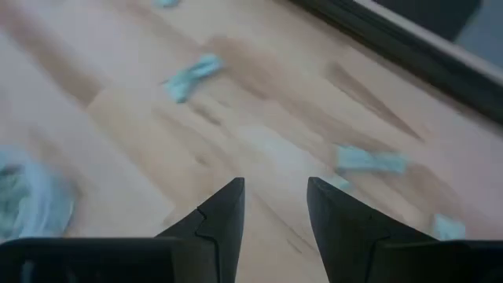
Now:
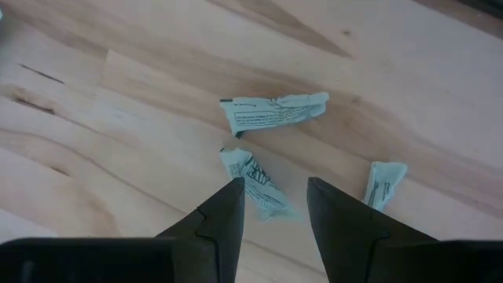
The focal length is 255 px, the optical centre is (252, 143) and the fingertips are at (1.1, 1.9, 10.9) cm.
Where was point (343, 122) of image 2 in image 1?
[413, 180]
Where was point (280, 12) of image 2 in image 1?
[382, 106]
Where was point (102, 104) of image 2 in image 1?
[253, 130]
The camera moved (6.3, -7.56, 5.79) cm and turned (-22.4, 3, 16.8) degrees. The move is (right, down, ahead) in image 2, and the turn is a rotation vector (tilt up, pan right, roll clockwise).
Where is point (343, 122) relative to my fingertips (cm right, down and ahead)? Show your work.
Same point in image 1: (413, 180)
Lens distortion: small
Corrected for the turn = (413, 180) rotated by (22.4, -3, -16.8) degrees = (392, 32)
Shift in y = 32 - 122 = -90 px
Pixels from centre = 32 - 143 = -111 px
Depth = (focal length × move down - pixels from centre × move ahead) / shift = (255 × (-7.56) - (-111) × 5.79) / (-90) = (-1927.8 - (-642.69)) / (-90) = -1285.11 / (-90) = 14.3 cm
Right of the camera = (x - centre x) × depth / focal length = (343 - 252) × 14.3 / 255 = 5.1 cm
Down from the camera = (y - centre y) × depth / focal length = (122 - 143) × 14.3 / 255 = -1.2 cm
From the fingertips = (right, down, depth) - fingertips = (5.1, -1.2, 14.3) - (1.1, 1.9, 10.9) = (4.0, -3.1, 3.4) cm
Between the fingers? no
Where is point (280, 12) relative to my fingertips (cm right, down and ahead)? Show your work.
Same point in image 1: (382, 106)
Lens distortion: small
Corrected for the turn = (382, 106) rotated by (22.4, -3, -16.8) degrees = (353, -47)
Shift in x = 353 - 280 = 73 px
Pixels from centre = 353 - 252 = 101 px
Depth = (focal length × move right - pixels from centre × move ahead) / shift = (255 × 6.3 - 101 × 5.79) / 73 = (1606.5 - 584.79) / 73 = 1021.71 / 73 = 14.0 cm
Right of the camera = (x - centre x) × depth / focal length = (280 - 252) × 14.0 / 255 = 1.5 cm
Down from the camera = (y - centre y) × depth / focal length = (12 - 143) × 14.0 / 255 = -7.2 cm
From the fingertips = (right, down, depth) - fingertips = (1.5, -7.2, 14.0) - (1.1, 1.9, 10.9) = (0.4, -9.1, 3.1) cm
Between the fingers? no
